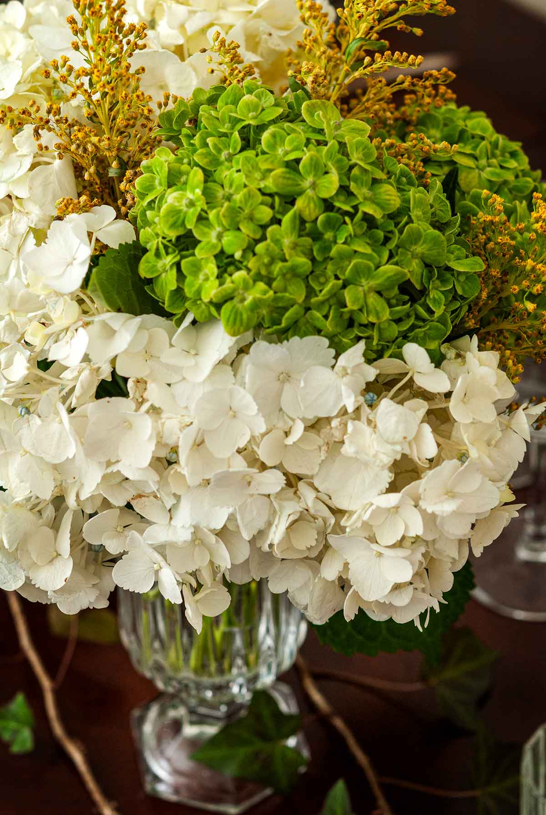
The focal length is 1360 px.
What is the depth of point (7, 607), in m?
0.80
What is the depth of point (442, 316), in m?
0.51
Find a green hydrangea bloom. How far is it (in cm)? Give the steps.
Pixel: (298, 227)
Endpoints: (144, 163), (469, 300)
Size in pixels = sqrt((469 - 144)^2 + (300 - 163)^2) = 353 px
Actual size: about 13.0 cm
Distance = focal length * actual size / size in pixels = 1360 * 13.0 / 353 = 50.1 cm
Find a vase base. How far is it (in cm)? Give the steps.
Pixel: (179, 746)
Endpoints: (136, 746), (308, 756)
Size in pixels = sqrt((308 - 136)^2 + (756 - 746)^2) = 172 px
Actual size: about 9.0 cm
Distance = focal length * actual size / size in pixels = 1360 * 9.0 / 172 = 71.2 cm
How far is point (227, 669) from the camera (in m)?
0.67
